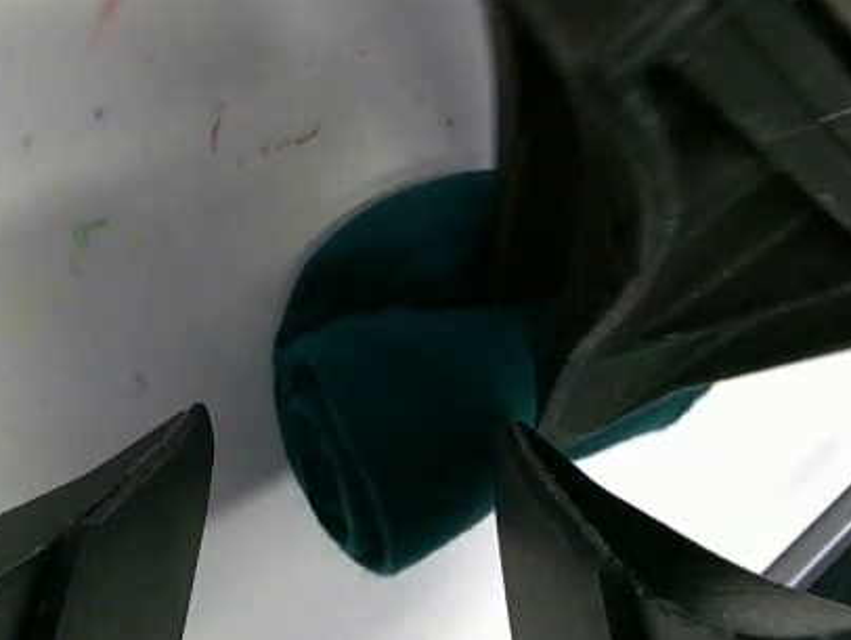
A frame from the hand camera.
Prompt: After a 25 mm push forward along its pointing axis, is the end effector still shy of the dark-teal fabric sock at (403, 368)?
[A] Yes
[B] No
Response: [B] No

